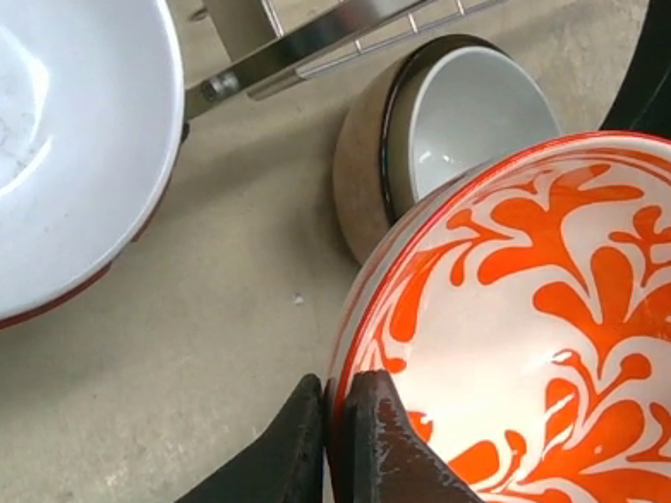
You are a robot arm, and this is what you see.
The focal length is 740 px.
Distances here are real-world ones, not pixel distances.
Input: Say how far point 277,273 is from point 247,266.
Output: Approximately 15 mm
Input: Say how far point 544,447 is from point 448,428.
Output: Approximately 27 mm
Input: Say how far point 14,392 is from point 524,371.
Output: Approximately 174 mm
Input: Give the depth of point 14,392 relative to the camera.
Output: Approximately 256 mm
Input: What's the camera depth reading for point 277,273?
Output: Approximately 330 mm
Input: Depth check: which is nearer the camera, point 247,266 or point 524,371?
Output: Point 524,371
Input: Point 544,447 vs point 239,23: is the first one farther from the camera?
Output: No
